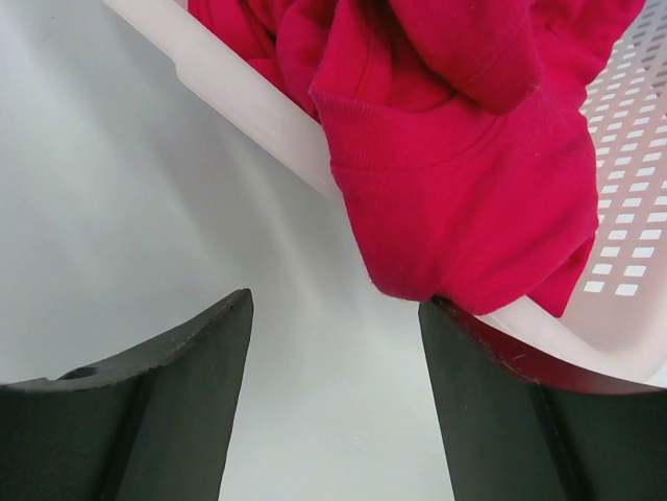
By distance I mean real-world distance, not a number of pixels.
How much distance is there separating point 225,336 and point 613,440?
0.094 m

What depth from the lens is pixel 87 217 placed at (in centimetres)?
19.1

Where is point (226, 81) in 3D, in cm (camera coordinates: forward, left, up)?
(13.3, 3.7, 5.6)

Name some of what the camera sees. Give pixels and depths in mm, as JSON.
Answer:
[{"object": "red t-shirt", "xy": [469, 176], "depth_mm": 124}]

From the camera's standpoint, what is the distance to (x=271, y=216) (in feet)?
0.725

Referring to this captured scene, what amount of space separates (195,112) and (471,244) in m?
0.162

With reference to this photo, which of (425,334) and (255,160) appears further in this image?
(255,160)

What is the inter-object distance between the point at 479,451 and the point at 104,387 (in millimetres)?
76

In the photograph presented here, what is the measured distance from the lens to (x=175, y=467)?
83 mm

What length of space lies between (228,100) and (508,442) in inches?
4.85

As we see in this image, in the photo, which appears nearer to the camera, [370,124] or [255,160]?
[370,124]

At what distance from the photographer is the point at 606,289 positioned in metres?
0.172

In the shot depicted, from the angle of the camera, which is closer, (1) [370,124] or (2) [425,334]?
(1) [370,124]

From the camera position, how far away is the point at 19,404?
4.5 centimetres

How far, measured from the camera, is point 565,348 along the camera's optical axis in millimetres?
144

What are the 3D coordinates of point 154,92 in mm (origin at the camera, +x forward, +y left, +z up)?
(208, 95, 83)

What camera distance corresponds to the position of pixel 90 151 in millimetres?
195

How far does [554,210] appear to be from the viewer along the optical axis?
0.444 feet
